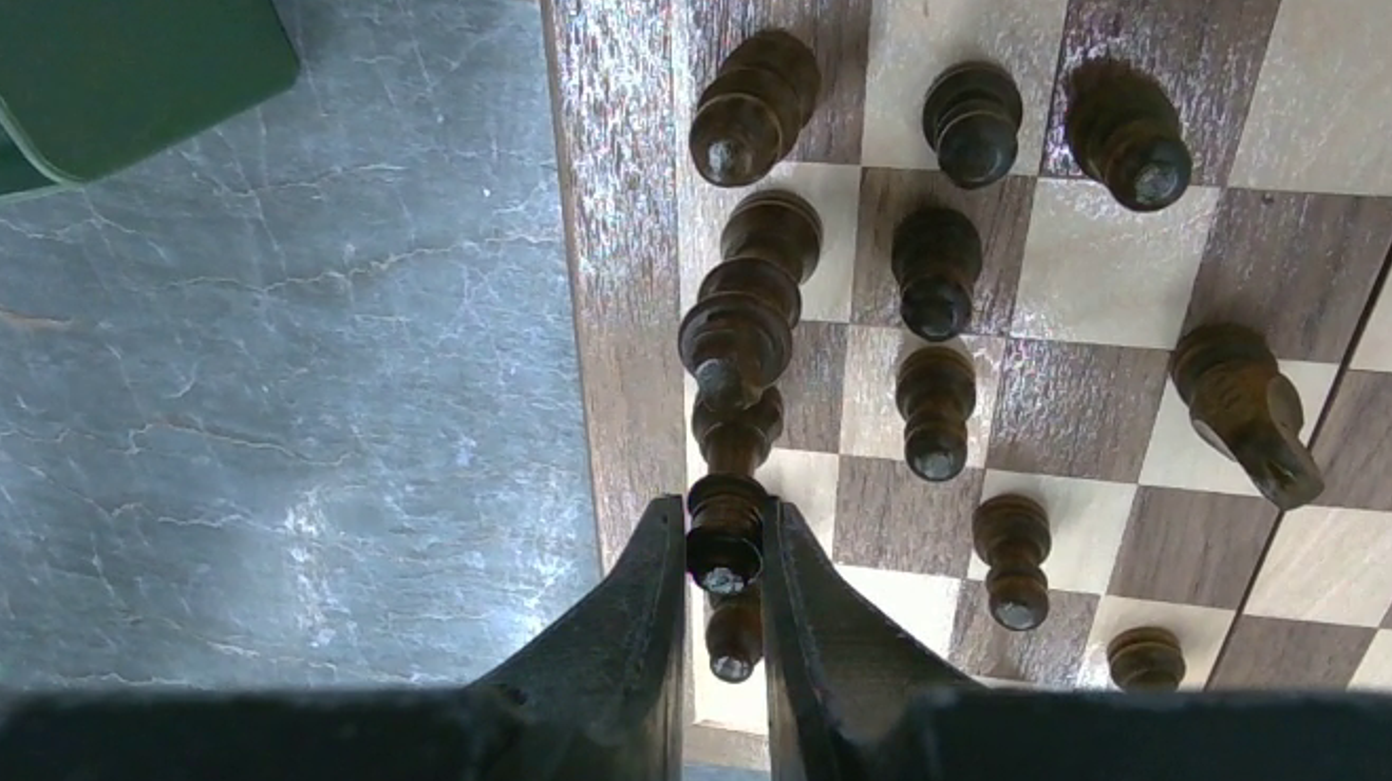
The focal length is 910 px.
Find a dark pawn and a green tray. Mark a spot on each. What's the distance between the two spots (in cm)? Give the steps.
Dark pawn: pixel (759, 100), depth: about 12.3 cm
Green tray: pixel (68, 32), depth: about 14.0 cm
Offset in the image plane: about 10.8 cm
Depth offset = 14.0 - 12.3 = 1.7 cm
Total distance = sqrt(offset in the image plane^2 + depth offset^2) = sqrt(10.8^2 + 1.7^2) = 10.9 cm
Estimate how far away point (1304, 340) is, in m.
0.160
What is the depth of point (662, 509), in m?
0.138
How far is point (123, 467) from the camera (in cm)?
26.7
